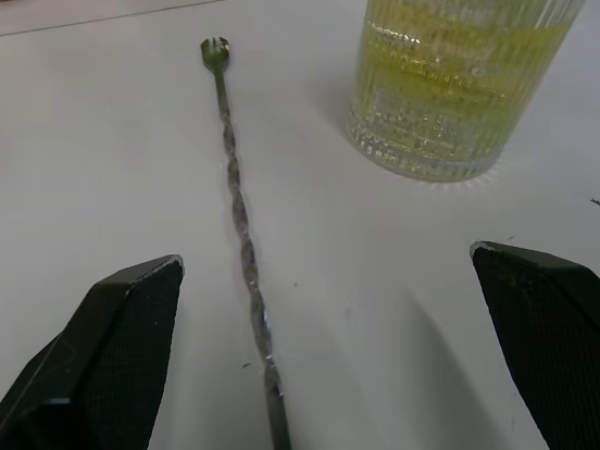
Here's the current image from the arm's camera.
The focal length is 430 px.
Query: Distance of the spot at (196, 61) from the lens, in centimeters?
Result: Its depth is about 21 cm.
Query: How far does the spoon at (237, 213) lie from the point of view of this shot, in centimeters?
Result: Depth: 15 cm.
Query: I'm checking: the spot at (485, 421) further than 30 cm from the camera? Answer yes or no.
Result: No.
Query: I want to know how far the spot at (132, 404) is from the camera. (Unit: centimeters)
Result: I'd estimate 7 cm.
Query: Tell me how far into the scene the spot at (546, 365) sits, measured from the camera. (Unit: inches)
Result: The depth is 3 in.
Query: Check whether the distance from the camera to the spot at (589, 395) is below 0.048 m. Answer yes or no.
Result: No.
